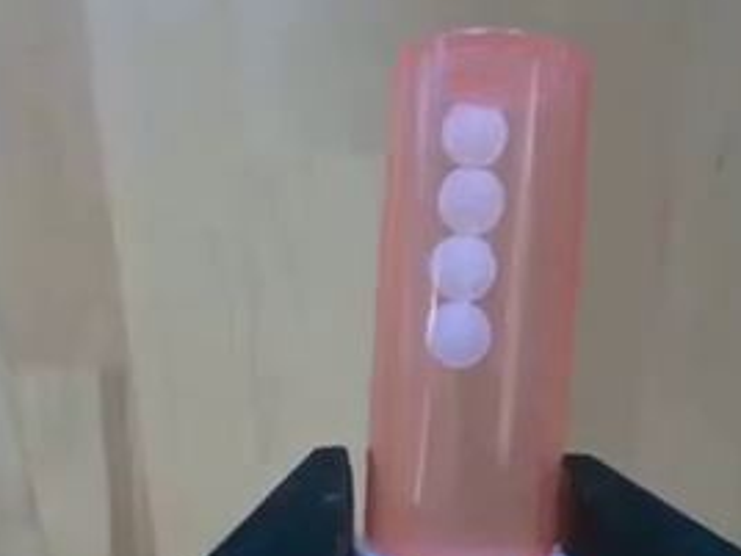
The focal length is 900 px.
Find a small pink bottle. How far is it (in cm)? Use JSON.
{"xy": [482, 214], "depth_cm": 9.5}
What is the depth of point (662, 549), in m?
0.081
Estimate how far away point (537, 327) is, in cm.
9.7
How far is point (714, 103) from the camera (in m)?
0.274
